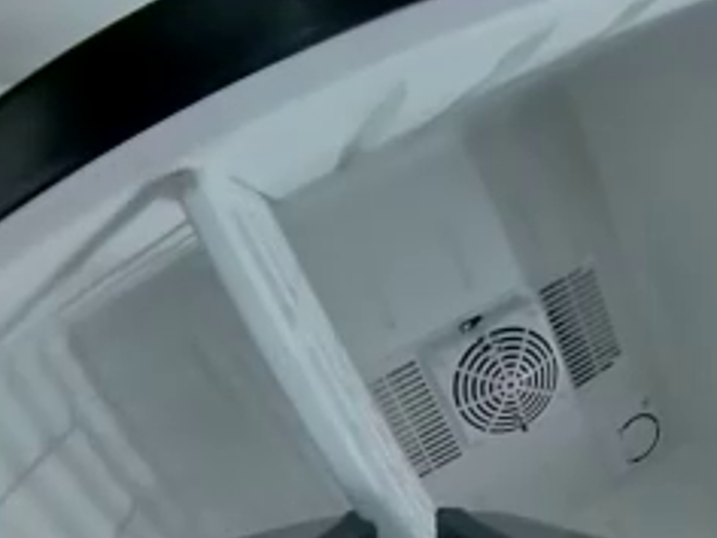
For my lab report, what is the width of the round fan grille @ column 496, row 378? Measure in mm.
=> 83 mm, roughly.
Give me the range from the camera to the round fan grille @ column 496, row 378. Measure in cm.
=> 31.6 cm.
